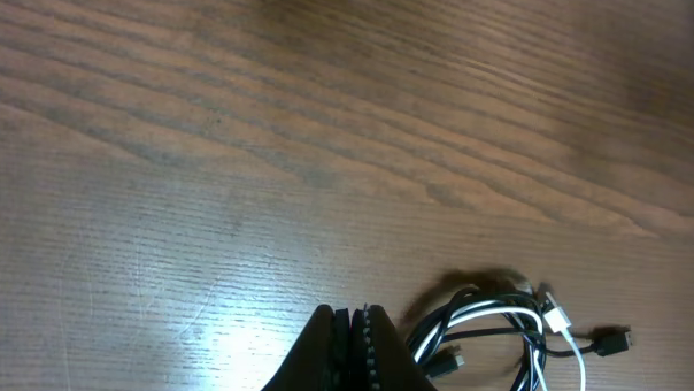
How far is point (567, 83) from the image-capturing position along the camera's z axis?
249mm

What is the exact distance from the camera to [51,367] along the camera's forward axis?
0.207 m

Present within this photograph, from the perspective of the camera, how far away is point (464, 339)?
10.58 inches

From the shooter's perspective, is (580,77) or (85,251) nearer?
(85,251)

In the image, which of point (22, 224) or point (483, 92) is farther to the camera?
point (483, 92)

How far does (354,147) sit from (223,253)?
0.098 metres

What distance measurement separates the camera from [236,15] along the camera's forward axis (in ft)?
0.642

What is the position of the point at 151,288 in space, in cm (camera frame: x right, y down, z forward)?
(-11.1, 5.2, 21.1)

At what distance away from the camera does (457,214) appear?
24.8 centimetres

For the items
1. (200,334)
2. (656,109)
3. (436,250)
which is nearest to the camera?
(200,334)

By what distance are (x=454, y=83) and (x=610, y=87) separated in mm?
122

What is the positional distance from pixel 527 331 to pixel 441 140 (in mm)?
150

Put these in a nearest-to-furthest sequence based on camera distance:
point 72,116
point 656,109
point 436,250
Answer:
point 72,116 → point 436,250 → point 656,109

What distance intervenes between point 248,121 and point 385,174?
0.086m

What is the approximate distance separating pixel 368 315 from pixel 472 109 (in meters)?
0.188

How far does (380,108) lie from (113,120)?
14.4 cm

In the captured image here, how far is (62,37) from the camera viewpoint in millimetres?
180

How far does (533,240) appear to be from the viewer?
26.6cm

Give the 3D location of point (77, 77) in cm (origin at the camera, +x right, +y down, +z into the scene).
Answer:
(-13.3, -5.8, 18.5)

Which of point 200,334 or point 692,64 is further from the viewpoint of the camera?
point 692,64

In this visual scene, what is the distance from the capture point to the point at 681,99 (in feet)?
0.901

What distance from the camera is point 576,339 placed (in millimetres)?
294

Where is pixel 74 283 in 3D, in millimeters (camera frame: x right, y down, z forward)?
(-147, 48, 202)
